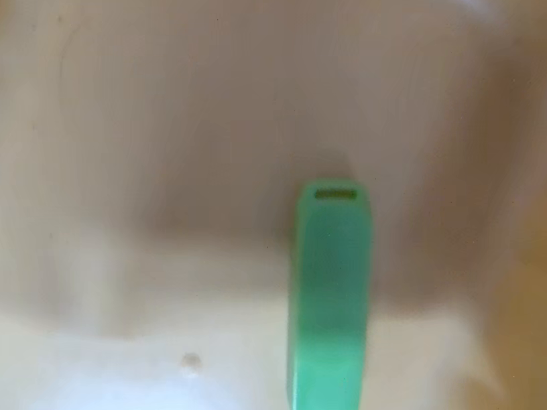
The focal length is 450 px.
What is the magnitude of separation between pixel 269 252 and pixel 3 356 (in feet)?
0.257

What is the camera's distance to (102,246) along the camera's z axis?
116 millimetres

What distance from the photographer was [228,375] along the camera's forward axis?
12.6 centimetres

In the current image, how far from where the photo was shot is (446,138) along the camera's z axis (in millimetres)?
132

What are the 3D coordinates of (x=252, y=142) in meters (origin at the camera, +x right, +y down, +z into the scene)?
(-0.006, -0.015, 0.121)

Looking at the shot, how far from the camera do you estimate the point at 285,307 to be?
12.8cm

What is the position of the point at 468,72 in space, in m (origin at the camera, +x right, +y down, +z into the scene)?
(0.050, -0.032, 0.131)

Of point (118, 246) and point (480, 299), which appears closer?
point (118, 246)

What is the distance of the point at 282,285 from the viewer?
12.7 cm

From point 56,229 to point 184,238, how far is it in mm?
34

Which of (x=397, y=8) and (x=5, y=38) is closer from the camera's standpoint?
(x=5, y=38)

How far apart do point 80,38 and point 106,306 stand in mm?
66

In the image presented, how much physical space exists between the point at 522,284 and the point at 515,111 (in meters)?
0.043

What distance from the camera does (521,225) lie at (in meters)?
0.135

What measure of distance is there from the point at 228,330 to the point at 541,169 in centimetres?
9.2

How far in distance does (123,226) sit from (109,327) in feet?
0.087

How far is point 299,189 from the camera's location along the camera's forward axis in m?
0.125

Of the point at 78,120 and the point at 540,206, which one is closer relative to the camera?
the point at 78,120

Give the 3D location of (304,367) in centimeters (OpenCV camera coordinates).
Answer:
(0.7, 3.9, 11.7)

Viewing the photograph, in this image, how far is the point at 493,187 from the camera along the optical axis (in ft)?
0.445

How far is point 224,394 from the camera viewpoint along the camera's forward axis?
127 millimetres
